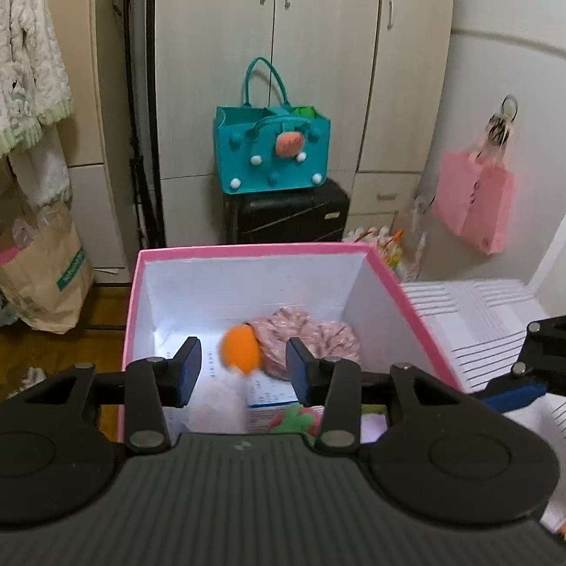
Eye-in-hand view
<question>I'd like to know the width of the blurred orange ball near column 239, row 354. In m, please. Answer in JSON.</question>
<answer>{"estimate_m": 0.038}</answer>
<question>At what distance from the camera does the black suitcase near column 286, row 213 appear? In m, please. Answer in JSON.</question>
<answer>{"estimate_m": 0.862}</answer>
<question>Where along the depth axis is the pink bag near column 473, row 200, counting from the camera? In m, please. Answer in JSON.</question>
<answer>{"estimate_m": 0.833}</answer>
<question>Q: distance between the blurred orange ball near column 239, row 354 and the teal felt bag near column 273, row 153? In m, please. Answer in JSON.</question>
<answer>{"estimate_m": 0.638}</answer>
